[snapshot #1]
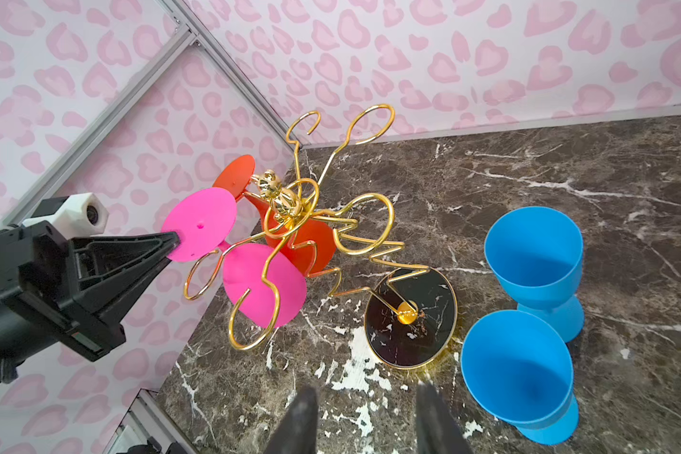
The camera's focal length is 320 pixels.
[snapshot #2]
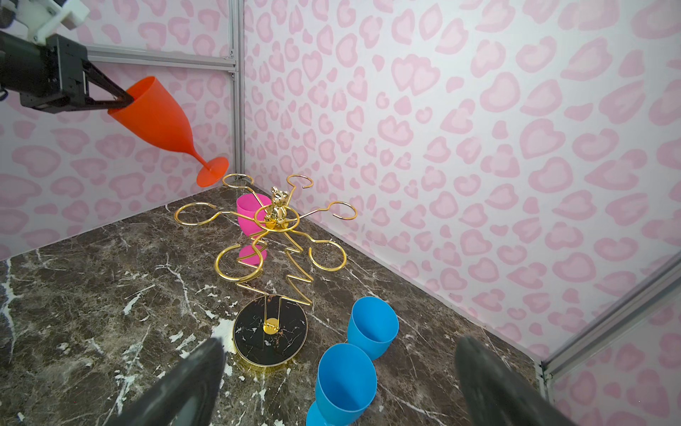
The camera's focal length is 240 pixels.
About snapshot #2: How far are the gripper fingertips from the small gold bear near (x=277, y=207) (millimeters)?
275 mm
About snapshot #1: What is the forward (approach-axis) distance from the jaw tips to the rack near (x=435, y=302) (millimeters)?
319 mm
